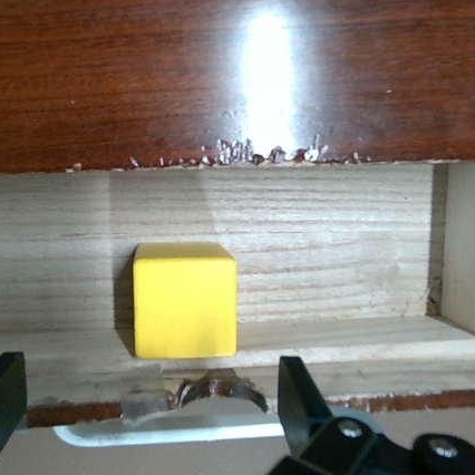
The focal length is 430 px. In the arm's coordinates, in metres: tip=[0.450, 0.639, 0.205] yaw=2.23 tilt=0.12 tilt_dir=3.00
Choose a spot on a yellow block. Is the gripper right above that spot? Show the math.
Yellow block: at (185, 280)
Going straight down, the gripper lands at: (153, 329)
Error right in the image ≈ 0.016 m
Error up in the image ≈ 0.024 m
Image right, in the arm's axes = (cos(yaw), sin(yaw)) = (cos(2.23), sin(2.23)) = (-0.612, 0.790)
Image up, in the arm's axes = (-sin(yaw), cos(yaw)) = (-0.790, -0.612)
Move = error right * image right + error up * image up = 0.016 * (-0.612, 0.790) + 0.024 * (-0.790, -0.612) = (-0.029, -0.002) m
New position = tip + move = (0.450, 0.639) + (-0.029, -0.002) = (0.421, 0.637) m
Length of the move = sqrt((-0.029)^2 + (-0.002)^2) = 0.029 m
Lined up (within 0.02 m)? 0.029 >= 0.02, so no
